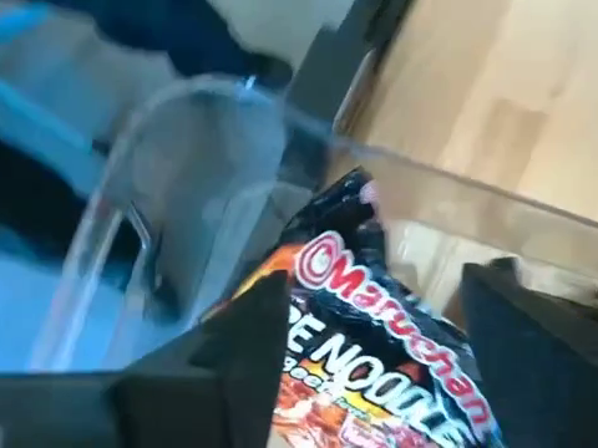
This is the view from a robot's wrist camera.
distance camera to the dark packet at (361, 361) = 14.5 cm
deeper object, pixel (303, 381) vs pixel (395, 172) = pixel (395, 172)
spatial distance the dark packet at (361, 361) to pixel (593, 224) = 15.8 cm
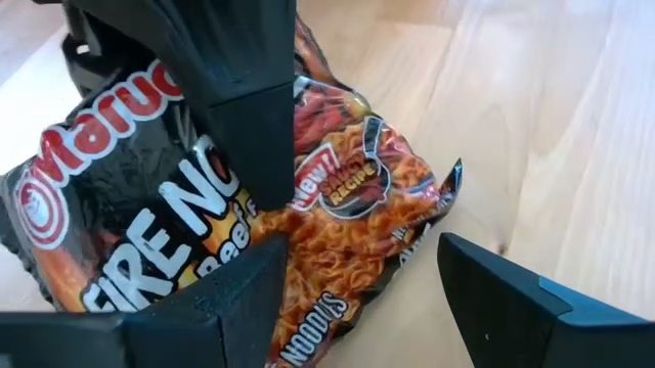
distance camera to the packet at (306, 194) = 10.5 cm
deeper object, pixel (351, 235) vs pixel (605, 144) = pixel (605, 144)
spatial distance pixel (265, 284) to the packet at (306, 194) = 3.3 cm
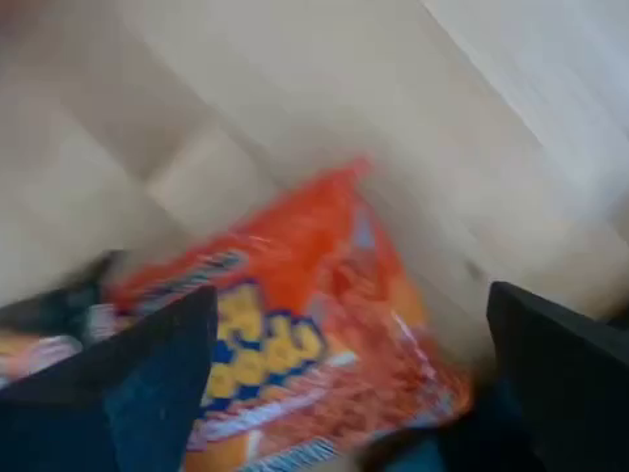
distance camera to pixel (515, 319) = 9.4 cm
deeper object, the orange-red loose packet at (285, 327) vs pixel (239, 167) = pixel (239, 167)
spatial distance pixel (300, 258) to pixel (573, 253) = 12.5 cm
